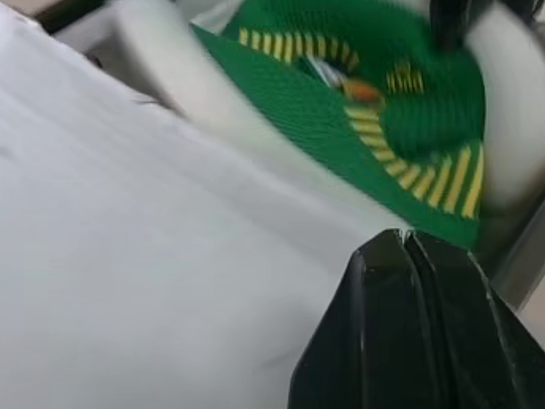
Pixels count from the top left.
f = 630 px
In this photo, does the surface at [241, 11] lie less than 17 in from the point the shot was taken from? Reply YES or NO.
YES

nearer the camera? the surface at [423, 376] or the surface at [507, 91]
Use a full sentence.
Comparing the surface at [423, 376] and the surface at [507, 91], the smaller distance from the camera belongs to the surface at [423, 376].

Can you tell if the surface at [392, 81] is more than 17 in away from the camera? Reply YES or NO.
NO

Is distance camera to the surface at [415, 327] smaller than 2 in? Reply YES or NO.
NO

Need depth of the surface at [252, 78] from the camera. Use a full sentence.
The distance between the lens and the surface at [252, 78] is 7.7 in.

